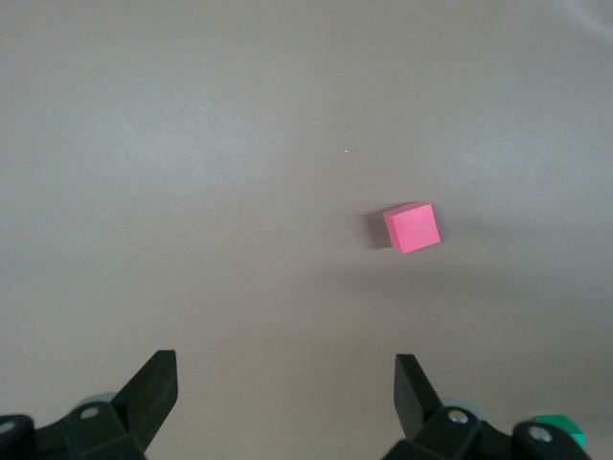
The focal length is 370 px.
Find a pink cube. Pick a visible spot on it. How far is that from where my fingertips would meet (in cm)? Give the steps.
Where the fingertips would meet: pixel (286, 374), depth ≈ 16.4 cm
Pink cube: pixel (412, 224), depth ≈ 54.3 cm
Ahead = object depth - fingertip depth = 54.3 - 16.4 = 37.9 cm
Right of the fingertips ≈ 16.1 cm
Down from the fingertips ≈ -7.6 cm
Total distance = sqrt(ahead^2 + right^2 + down^2) = sqrt(37.9^2 + 16.1^2 + (-7.6)^2) = 41.9 cm
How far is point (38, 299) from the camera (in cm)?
61.2
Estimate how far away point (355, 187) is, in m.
0.593
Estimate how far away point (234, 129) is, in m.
0.577
